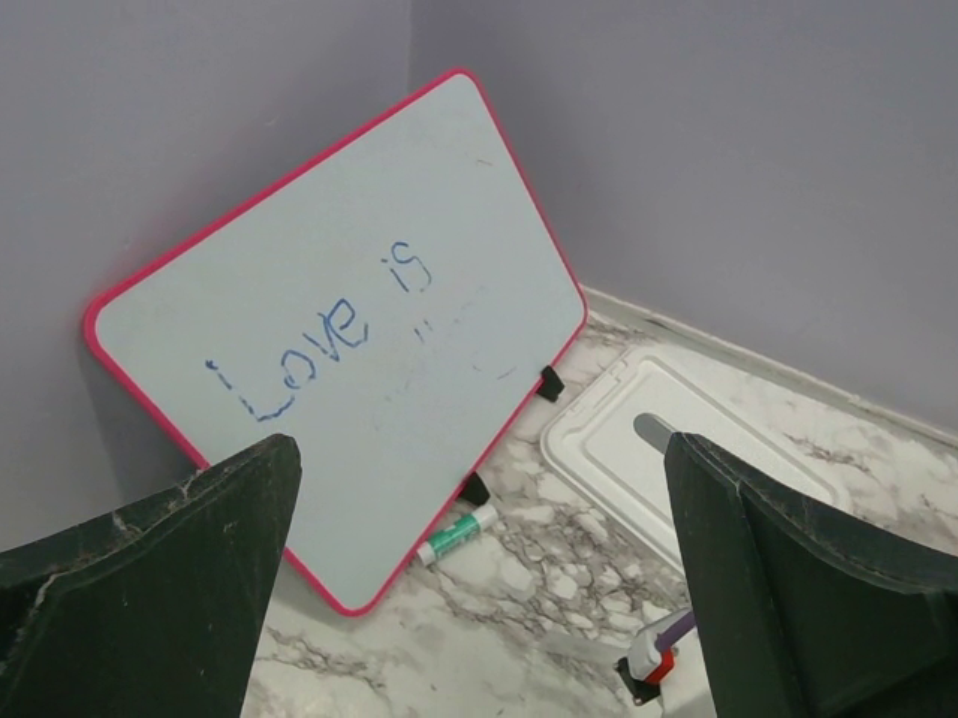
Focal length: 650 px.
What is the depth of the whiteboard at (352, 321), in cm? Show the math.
True size ≈ 29.4 cm
Edges: (266, 188), (459, 486)
Size in the image = √((459 - 266)² + (486 - 188)²) = 355 px
Distance from the camera = focal length × true size / size in the image = 650 × 29.4 / 355 = 53.8 cm
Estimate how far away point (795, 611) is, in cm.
8.6
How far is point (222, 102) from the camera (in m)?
0.43
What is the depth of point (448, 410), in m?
0.58
